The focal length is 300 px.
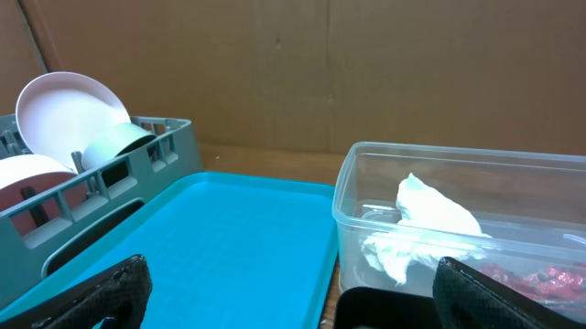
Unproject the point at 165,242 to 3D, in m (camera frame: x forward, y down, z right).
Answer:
(0.396, 0.106, -0.167)

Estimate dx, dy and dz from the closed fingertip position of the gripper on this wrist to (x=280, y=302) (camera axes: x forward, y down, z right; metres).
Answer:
(0.207, 0.108, -0.010)

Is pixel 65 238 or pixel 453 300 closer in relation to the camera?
pixel 453 300

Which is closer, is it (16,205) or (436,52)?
(16,205)

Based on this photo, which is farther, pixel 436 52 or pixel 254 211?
pixel 436 52

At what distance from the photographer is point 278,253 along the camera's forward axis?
0.368m

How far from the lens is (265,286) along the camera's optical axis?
0.322 metres

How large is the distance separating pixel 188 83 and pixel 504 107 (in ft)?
2.094

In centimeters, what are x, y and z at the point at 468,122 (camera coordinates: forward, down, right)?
(53.0, -7.4, 31.9)

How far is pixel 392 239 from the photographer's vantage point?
249 mm

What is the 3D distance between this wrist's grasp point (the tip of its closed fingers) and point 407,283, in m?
0.224

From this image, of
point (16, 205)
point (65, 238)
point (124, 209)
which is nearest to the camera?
point (16, 205)

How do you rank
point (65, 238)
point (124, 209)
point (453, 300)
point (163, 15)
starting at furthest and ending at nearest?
1. point (163, 15)
2. point (124, 209)
3. point (65, 238)
4. point (453, 300)

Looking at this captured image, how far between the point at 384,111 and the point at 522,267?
15.07 inches

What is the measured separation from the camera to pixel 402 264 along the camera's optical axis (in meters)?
0.267

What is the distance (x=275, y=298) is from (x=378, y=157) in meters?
0.221

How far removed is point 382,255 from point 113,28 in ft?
2.578

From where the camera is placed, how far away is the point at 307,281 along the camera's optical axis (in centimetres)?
32.6

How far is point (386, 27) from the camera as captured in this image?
0.507 meters

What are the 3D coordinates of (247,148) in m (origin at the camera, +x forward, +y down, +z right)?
(0.691, -0.035, -0.099)

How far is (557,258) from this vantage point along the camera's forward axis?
0.700 feet

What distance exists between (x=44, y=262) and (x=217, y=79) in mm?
457

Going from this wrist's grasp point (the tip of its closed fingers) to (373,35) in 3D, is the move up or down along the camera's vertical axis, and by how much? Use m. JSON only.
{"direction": "up", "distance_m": 0.260}

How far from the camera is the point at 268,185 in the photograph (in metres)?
0.511

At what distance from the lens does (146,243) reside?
0.395m

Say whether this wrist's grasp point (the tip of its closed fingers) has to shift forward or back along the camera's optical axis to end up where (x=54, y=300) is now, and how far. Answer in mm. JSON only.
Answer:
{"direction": "back", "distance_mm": 31}

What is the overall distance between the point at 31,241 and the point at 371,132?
21.35 inches
